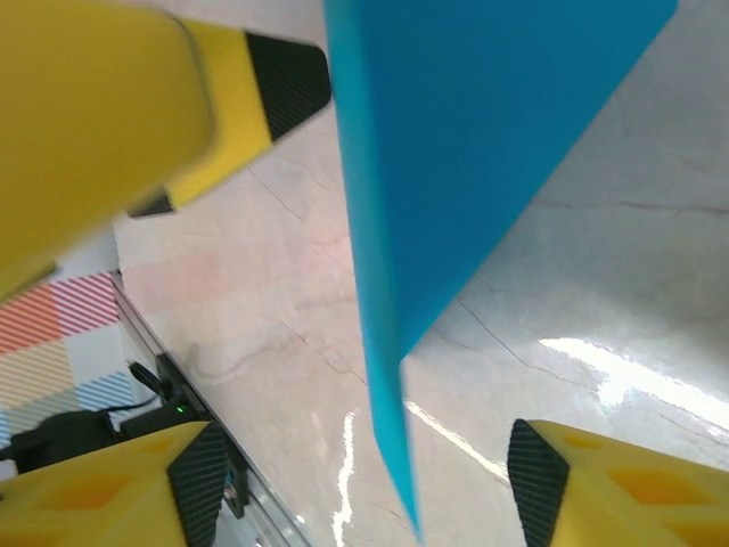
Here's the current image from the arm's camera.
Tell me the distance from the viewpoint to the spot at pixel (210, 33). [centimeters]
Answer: Estimated at 11.4cm.
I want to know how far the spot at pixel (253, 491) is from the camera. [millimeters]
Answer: It's about 372mm away.
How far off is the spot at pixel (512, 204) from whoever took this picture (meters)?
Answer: That's 0.126m.
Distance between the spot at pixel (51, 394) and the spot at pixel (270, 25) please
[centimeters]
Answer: About 65.0cm.
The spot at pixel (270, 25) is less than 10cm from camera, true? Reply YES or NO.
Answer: NO.
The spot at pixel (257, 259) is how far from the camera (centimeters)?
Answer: Roughly 26.7cm from the viewpoint.
